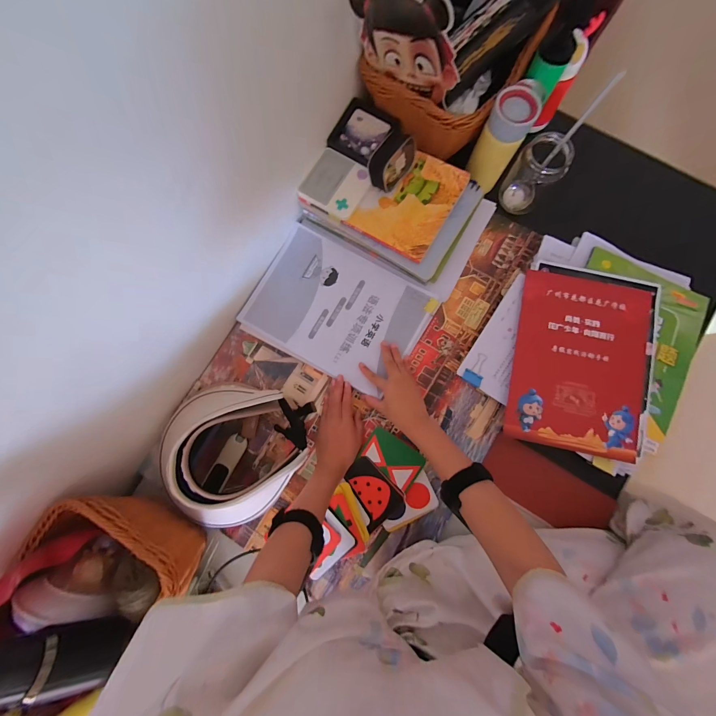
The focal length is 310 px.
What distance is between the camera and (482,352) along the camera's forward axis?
0.518 m

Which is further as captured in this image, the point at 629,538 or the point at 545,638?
the point at 629,538

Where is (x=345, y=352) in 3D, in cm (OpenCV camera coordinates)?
(-2.2, -1.0, 53.9)

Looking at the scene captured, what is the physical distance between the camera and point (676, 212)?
0.576 meters

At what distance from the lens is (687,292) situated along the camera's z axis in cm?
51.4

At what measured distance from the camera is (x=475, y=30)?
1.443 feet

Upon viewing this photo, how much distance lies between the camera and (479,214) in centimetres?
55.5

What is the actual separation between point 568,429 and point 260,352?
0.528 metres

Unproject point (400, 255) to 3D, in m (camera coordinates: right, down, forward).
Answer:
(0.070, -0.167, 0.504)

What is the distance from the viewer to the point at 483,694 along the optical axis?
0.648 feet

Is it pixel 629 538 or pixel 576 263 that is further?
pixel 576 263

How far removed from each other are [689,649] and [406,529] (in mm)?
326

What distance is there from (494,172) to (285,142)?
35.4cm

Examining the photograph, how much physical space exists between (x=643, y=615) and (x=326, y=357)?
51.6 cm

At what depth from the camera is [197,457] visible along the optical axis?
51.3cm

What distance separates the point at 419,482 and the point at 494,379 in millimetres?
210

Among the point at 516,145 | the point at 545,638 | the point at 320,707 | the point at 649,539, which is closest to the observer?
the point at 320,707

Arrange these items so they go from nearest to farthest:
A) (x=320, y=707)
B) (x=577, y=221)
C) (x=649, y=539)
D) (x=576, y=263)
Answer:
(x=320, y=707) → (x=649, y=539) → (x=576, y=263) → (x=577, y=221)

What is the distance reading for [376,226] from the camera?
503 mm

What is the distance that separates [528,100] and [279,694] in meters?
0.685

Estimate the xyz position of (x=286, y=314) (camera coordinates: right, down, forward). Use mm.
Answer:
(-128, -77, 549)

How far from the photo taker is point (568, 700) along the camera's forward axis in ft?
0.674

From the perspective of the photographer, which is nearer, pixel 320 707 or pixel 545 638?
pixel 320 707
